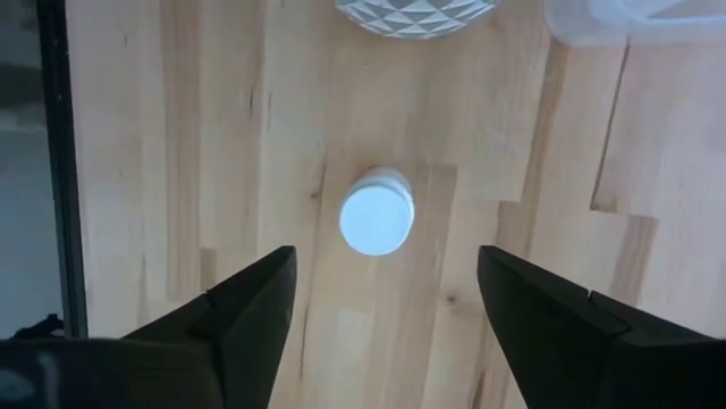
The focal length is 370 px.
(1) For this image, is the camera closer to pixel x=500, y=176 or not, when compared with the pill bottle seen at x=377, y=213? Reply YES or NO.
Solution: NO
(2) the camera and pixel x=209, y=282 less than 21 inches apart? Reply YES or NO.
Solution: YES
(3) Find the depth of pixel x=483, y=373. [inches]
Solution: 10.8
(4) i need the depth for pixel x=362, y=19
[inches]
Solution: 7.9
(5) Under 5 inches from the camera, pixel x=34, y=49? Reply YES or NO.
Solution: NO
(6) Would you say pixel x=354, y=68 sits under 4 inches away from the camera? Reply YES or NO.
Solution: NO
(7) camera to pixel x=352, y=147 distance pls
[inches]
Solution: 9.7
